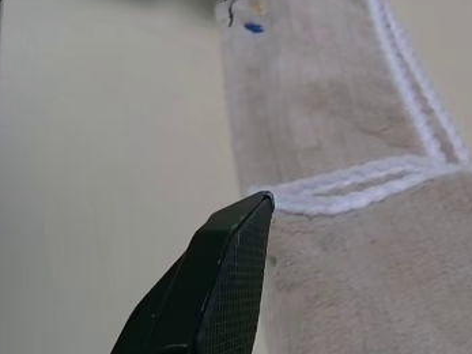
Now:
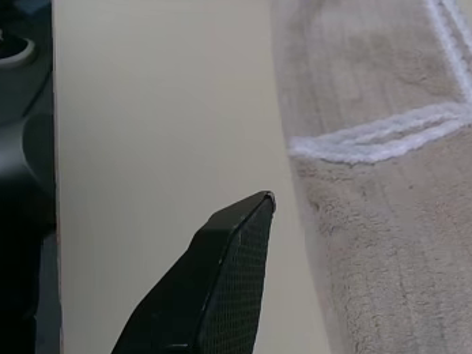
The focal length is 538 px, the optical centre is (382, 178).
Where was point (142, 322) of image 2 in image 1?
on the gripper
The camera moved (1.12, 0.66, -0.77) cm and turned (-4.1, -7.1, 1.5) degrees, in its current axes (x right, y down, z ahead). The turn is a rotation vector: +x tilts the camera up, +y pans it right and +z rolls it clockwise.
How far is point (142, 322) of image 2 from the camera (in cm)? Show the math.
Match in image 1: it moves with the camera, so can't triangulate
Estimated depth ~ 8.0 cm
